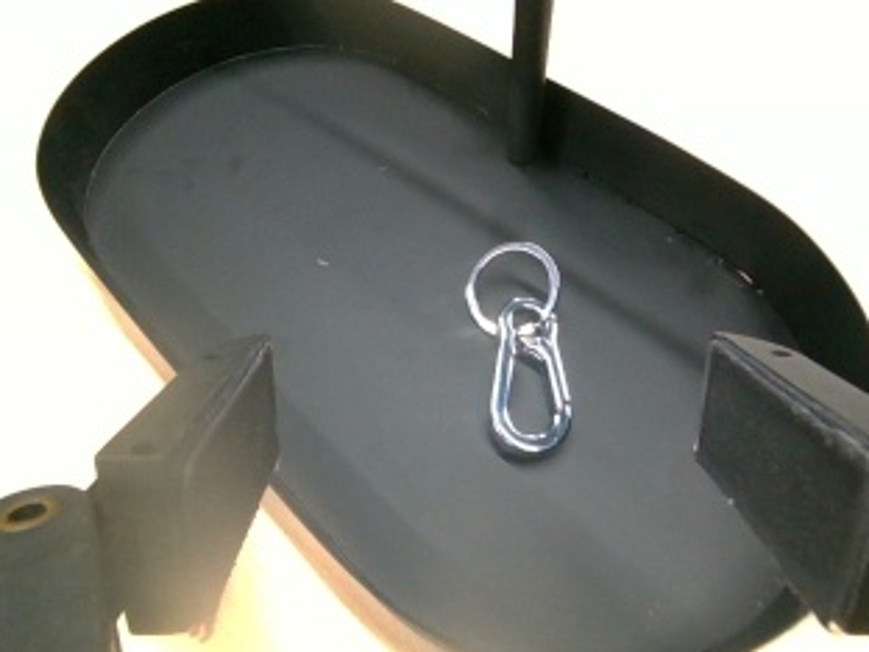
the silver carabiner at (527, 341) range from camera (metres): 0.18
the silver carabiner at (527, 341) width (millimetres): 20
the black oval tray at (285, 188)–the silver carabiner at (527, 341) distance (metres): 0.11
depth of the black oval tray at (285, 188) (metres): 0.23
